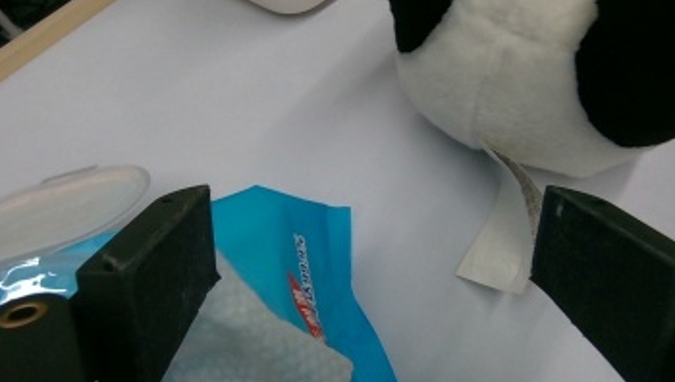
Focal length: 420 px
From the camera, how far is the wipe at (x=257, y=354)?
Answer: 12.2cm
How far do you reckon the wipe at (x=257, y=354) is from pixel (x=232, y=361)?
Answer: 1.7cm
what is distance of pixel (x=108, y=159) to the camera
Answer: 27.2cm
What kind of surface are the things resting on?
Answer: A plain white tabletop
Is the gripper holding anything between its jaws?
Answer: No, it isn't gripping anything
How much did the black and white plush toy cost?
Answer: Can't tell from the photo
